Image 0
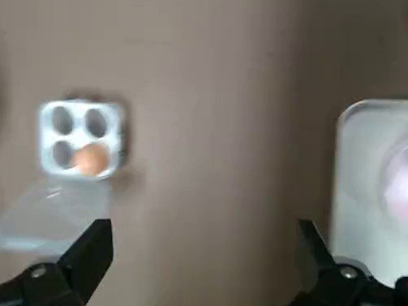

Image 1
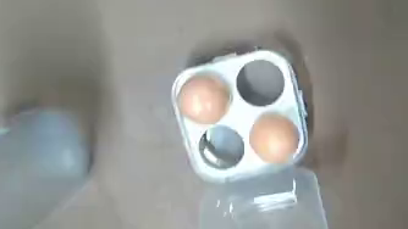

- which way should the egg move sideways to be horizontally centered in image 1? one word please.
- Left
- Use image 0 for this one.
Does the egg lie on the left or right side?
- Left
